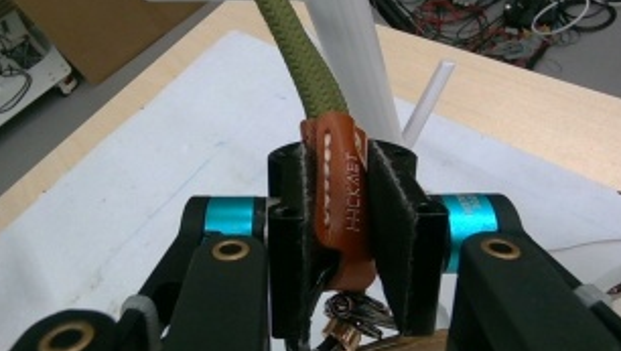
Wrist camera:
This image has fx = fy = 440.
depth at the surface at (303, 236) (m): 0.077
measured depth of the keychain at (339, 199) (m): 0.094
estimated depth of the white stand at (339, 21) (m): 0.145
closer to camera (the surface at (114, 224) vs the surface at (126, 134)): surface at (114, 224)
further back: the surface at (481, 207) or the surface at (15, 82): surface at (15, 82)
the surface at (435, 238) distance from viewpoint (m): 0.074
